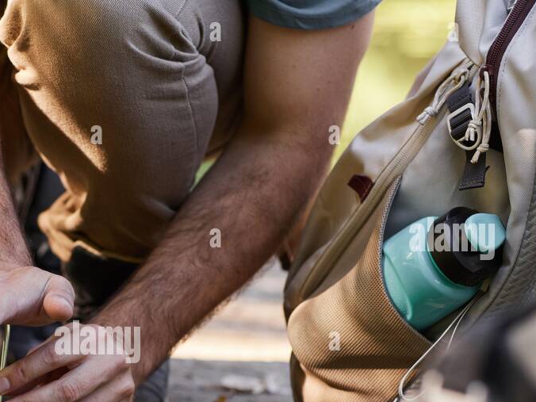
**Question:** Compute the norm of the vector from the teal water bottle seen at (441,263) to the white drawstring cord seen at (433,346). (Unit: m) Answer in a sentence.
**Answer:** The distance is about 0.08 meters.

**Question:** How do the teal water bottle and pixel (177,185) compare, which is closer to the camera? Tell me briefly.
**Answer:** Looks like the teal water bottle.

**Question:** Can you estimate how far pixel (488,360) is from the black bottle cap seen at (459,250) (m)? Tell me briefly.
**Answer:** Around 0.37 meters, point to point.

**Question:** How far do you reckon pixel (139,152) is from pixel (499,365) (m)? Tell me briefly.
**Answer:** Roughly 0.69 meters.

**Question:** what depth is the white drawstring cord seen at (433,346) at
(Unit: m) Tell me briefly.
**Answer:** About 1.45 meters.

**Question:** So how far away from us is the black bottle cap in this picture (m)? Tell me briefly.
**Answer:** Around 1.42 meters.

**Question:** Judge whether pixel (499,365) lies more than 1.8 meters away from the camera.
**Answer:** Nope

